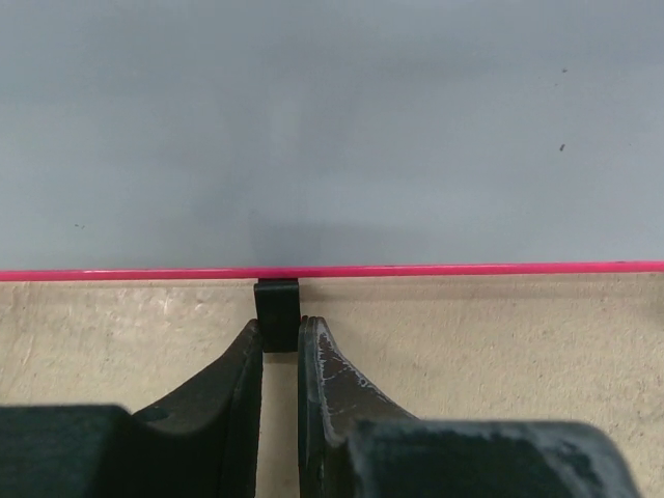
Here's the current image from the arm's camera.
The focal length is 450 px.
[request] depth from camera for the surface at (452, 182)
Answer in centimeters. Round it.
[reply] approx. 15 centimeters
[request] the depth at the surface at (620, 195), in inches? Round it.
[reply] approx. 6 inches
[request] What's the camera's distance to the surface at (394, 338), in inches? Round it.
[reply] approx. 6 inches
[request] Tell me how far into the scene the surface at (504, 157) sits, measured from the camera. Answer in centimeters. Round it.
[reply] approx. 14 centimeters
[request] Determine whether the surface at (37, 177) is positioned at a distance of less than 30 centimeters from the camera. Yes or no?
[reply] yes
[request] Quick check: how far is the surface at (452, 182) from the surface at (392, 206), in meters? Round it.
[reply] approx. 0.02 meters
